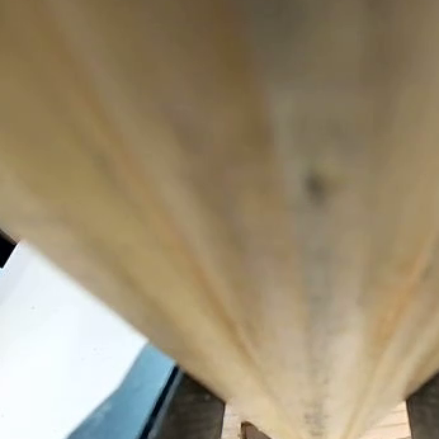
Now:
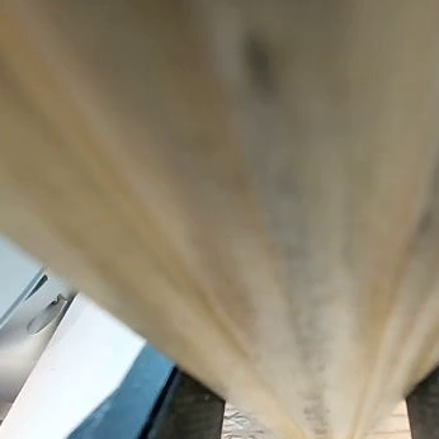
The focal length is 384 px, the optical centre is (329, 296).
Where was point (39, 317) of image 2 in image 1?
out of view
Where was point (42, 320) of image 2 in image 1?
out of view
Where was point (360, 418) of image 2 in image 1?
on the gripper
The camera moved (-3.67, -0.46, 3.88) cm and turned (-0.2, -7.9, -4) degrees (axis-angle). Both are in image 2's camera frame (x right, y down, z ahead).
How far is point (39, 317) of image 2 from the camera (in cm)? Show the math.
Same point in image 1: out of view, so can't triangulate
Depth by eye ≈ 22.0 cm
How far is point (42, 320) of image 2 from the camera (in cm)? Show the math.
Same point in image 1: out of view, so can't triangulate
Depth by eye ≈ 22.0 cm
